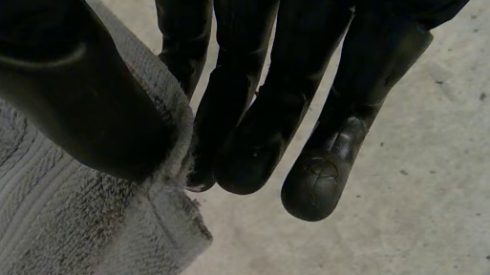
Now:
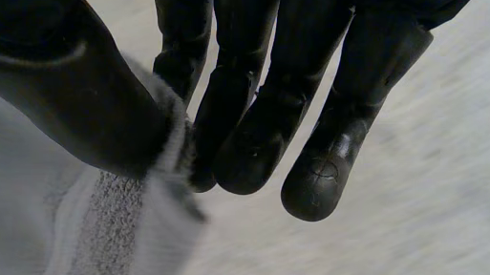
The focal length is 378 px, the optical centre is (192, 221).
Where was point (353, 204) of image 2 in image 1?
[398, 146]
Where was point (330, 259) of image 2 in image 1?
[372, 196]
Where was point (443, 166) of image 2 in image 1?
out of view
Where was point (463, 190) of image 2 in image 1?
out of view
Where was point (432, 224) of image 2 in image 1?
[473, 165]
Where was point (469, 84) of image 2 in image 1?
out of view
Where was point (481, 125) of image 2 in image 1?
out of view
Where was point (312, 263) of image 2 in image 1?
[356, 199]
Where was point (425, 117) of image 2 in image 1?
[478, 61]
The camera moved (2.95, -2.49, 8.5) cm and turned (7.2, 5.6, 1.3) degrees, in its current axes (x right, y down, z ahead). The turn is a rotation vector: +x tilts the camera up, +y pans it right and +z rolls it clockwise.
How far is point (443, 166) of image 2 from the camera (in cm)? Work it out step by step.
Same point in image 1: out of view, so can't triangulate
Estimated depth ≈ 52.7 cm
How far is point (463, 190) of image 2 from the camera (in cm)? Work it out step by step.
Same point in image 1: out of view, so can't triangulate
Estimated depth ≈ 51.9 cm
